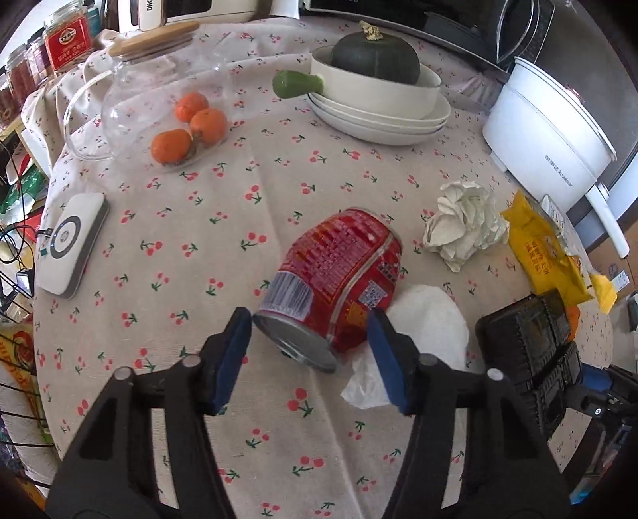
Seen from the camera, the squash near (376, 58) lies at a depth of 17.7 cm.
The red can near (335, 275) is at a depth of 11.4 cm.
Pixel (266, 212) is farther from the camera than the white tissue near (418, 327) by 5.8 cm.
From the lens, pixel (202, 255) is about 15.6 cm away.
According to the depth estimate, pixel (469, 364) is 13.8 cm from the camera.
